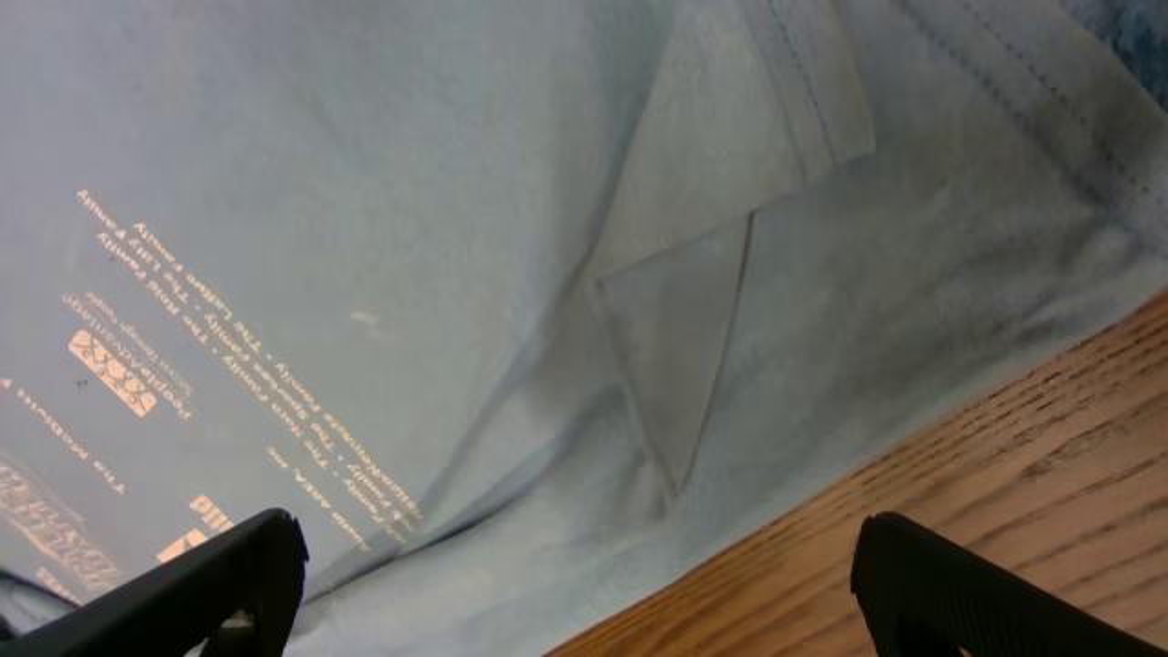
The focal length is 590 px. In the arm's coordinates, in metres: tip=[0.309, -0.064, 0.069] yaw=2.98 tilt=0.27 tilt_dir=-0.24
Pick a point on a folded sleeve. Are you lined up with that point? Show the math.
Folded sleeve: pixel (703, 347)
Where the gripper would land: (655, 348)
Gap right in the picture ≈ 0.013 m
Gap up in the picture ≈ 0.002 m
Picture right, in the arm's axes = (cos(yaw), sin(yaw)) = (cos(2.98), sin(2.98)) = (-0.987, 0.161)
Picture up, in the arm's axes = (-sin(yaw), cos(yaw)) = (-0.161, -0.987)
Move = gap right × picture right + gap up × picture up = 0.013 × (-0.987, 0.161) + 0.002 × (-0.161, -0.987) = (-0.013, 0.000) m
Goal = tip + move = (0.309, -0.064) + (-0.013, 0.000) = (0.296, -0.064) m
Distance to move = √((-0.013)² + 0.000²) = 0.013 m
Lined up (within 0.02 m)? 0.013 < 0.02, so yes
